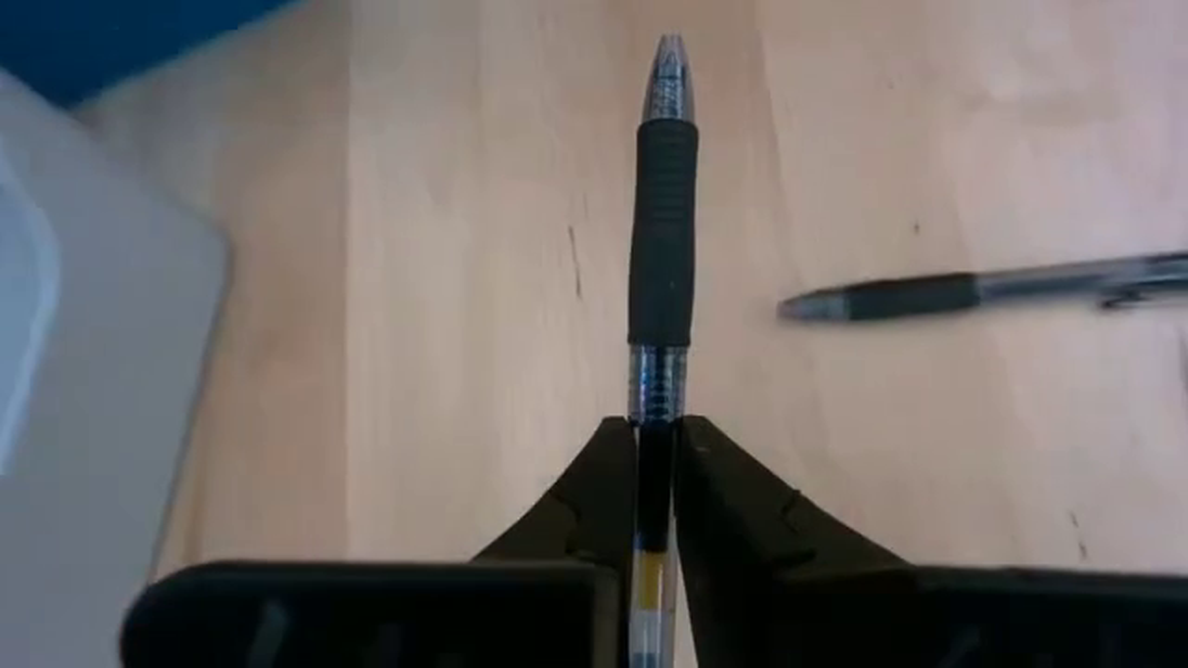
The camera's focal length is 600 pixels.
- I'd like the distance from the camera to the dark grip sleeve at column 665, row 140.
- 0.10m
- Please estimate the real-world length of the dark grip sleeve at column 665, row 140, taking its longest visible dimension.
- 0.04m
